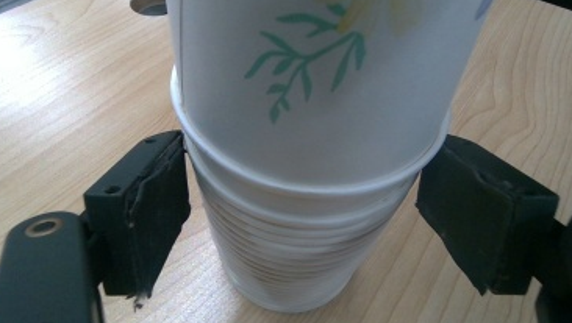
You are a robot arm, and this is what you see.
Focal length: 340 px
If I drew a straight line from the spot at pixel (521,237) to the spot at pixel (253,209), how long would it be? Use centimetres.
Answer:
That's roughly 5.6 centimetres.
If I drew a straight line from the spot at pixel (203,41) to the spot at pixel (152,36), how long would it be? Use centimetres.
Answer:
That's roughly 25.3 centimetres.
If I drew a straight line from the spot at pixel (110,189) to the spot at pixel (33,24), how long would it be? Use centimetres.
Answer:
That's roughly 29.2 centimetres.
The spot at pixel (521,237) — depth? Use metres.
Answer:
It's roughly 0.068 metres from the lens.
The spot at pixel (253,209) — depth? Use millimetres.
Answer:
I'd estimate 79 millimetres.
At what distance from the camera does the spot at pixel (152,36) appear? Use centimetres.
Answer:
27.4 centimetres, roughly.
